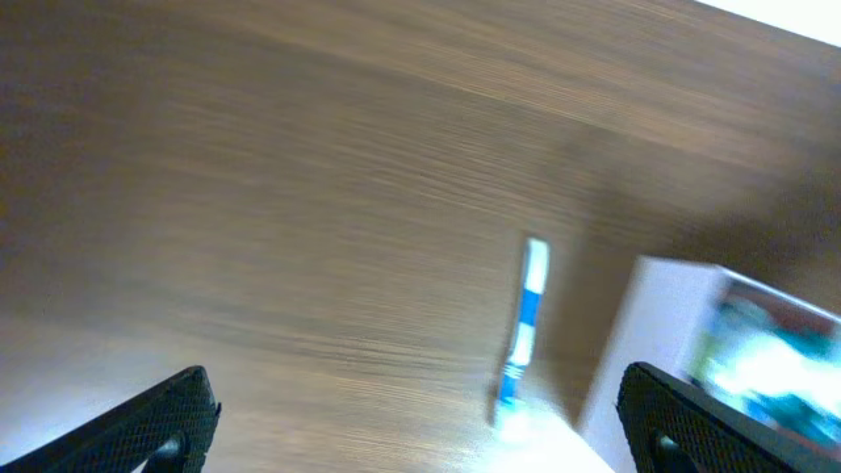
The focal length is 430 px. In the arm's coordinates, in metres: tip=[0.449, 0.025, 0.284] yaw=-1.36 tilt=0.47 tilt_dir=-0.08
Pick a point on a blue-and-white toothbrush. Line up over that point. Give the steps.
Blue-and-white toothbrush: at (509, 414)
Going straight down, the gripper lands at: (373, 271)
Offset right in the picture ≈ 0.128 m
Offset up in the picture ≈ -0.136 m
Picture right, in the arm's axes = (cos(yaw), sin(yaw)) = (cos(-1.36), sin(-1.36)) = (0.209, -0.978)
Picture up, in the arm's axes = (-sin(yaw), cos(yaw)) = (0.978, 0.209)
Move = offset right × picture right + offset up × picture up = 0.128 × (0.209, -0.978) + (-0.136) × (0.978, 0.209) = (-0.106, -0.154) m
Goal = tip + move = (0.449, 0.025) + (-0.106, -0.154) = (0.343, -0.129) m
Length of the move = √((-0.106)² + (-0.154)²) = 0.187 m
Lined up to begin with (within 0.02 m)? 0.187 ≥ 0.02, so no
